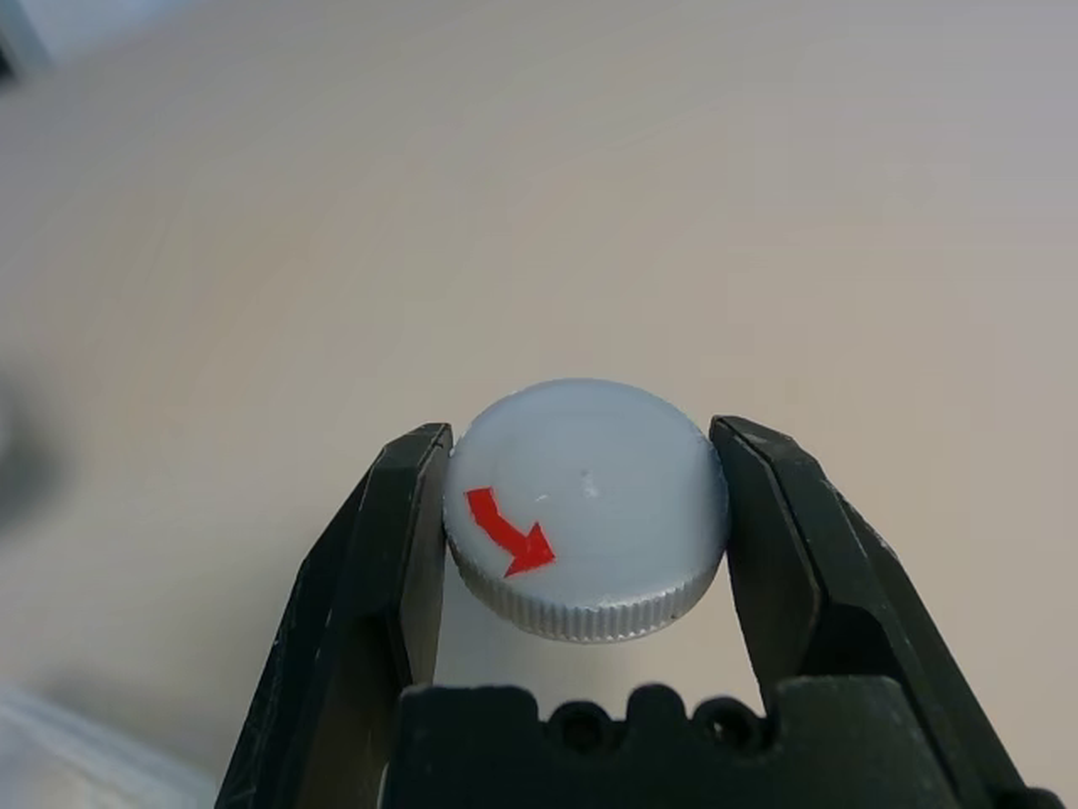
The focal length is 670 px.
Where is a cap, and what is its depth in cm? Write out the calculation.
Position in the image: (588, 508)
Endpoints: (443, 511), (726, 511)
Size in pixels = 726 - 443 = 283 px
Real size ≈ 4.8 cm
Depth = focal length × real size / size in pixels = 670 × 4.8 / 283 = 11.4 cm
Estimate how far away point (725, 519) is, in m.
0.114
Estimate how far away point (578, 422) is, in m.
0.123
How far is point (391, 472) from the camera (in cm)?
10.6
